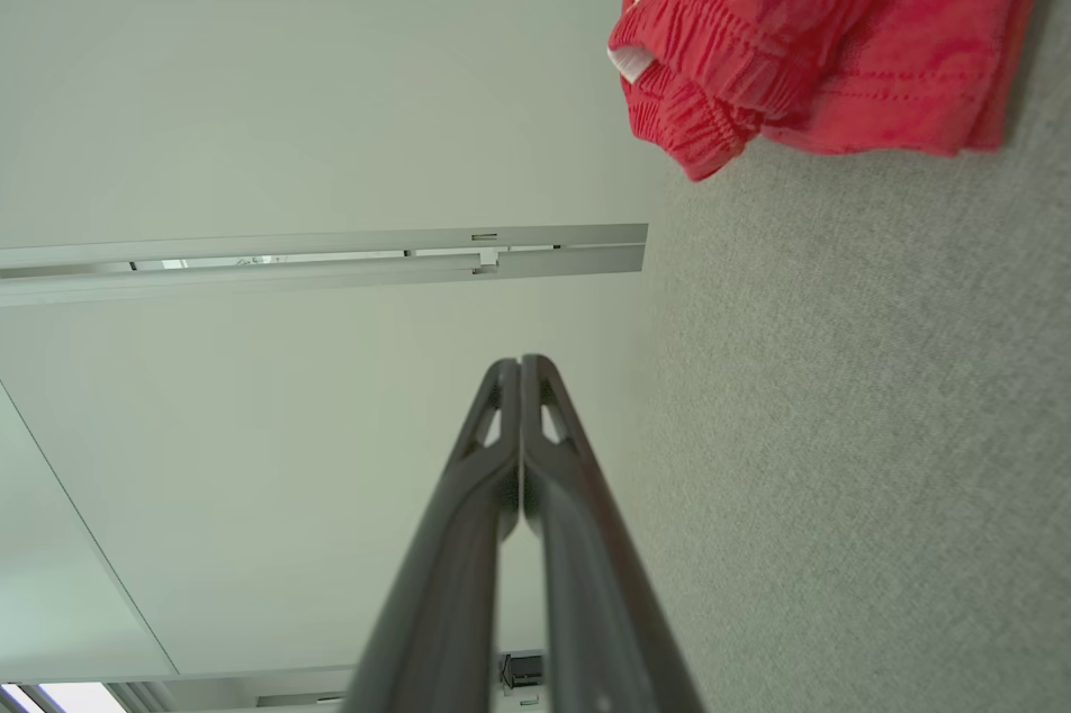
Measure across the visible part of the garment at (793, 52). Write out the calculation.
Physical size ≈ 12.6 cm
Opposite edges: (609, 52), (1018, 52)
Size in pixels = 1018 - 609 = 409 px
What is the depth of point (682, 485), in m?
0.34
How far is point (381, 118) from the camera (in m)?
0.69
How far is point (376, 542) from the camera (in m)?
1.10
